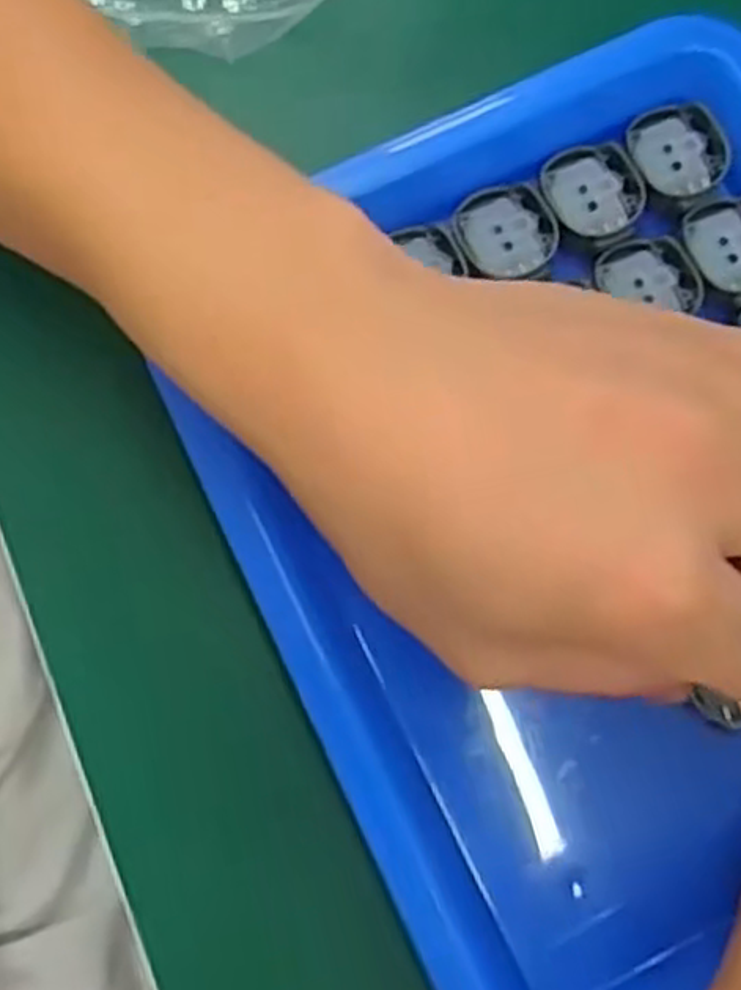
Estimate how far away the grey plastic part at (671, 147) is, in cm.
28.1
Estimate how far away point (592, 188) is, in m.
0.276
